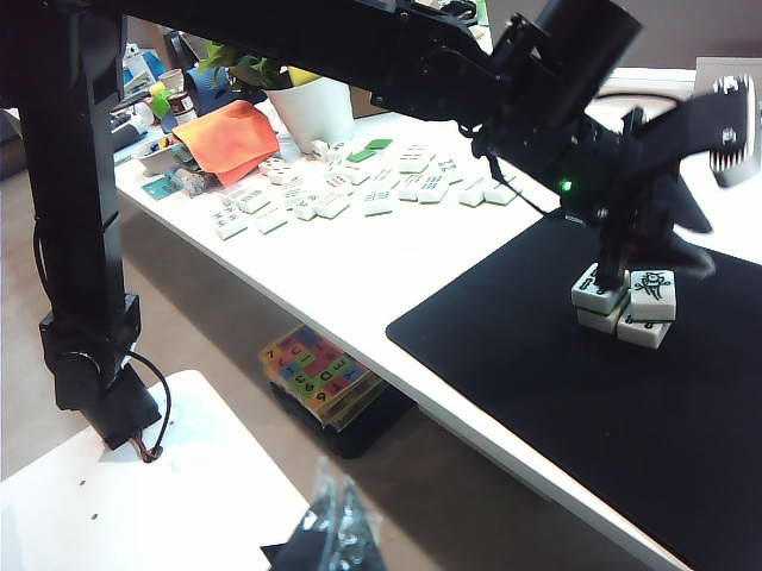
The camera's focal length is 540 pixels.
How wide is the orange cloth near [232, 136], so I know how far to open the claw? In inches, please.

6.3

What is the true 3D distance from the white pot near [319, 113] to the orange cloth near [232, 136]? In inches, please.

6.7

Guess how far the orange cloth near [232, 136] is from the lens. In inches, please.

40.0

